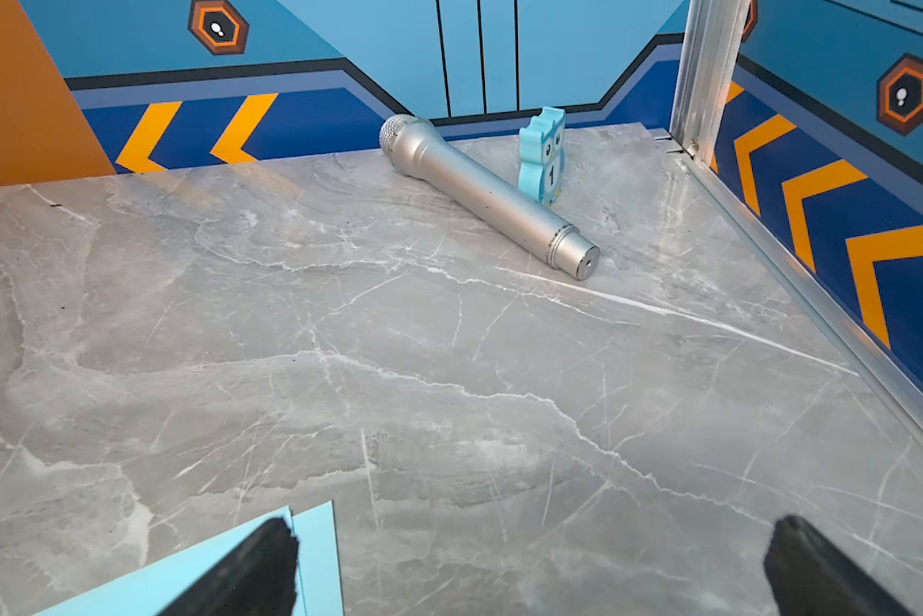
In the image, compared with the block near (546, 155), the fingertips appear lower.
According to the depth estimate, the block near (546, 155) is 37.1 cm from the camera.
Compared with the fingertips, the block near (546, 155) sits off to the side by 0.7 cm to the right.
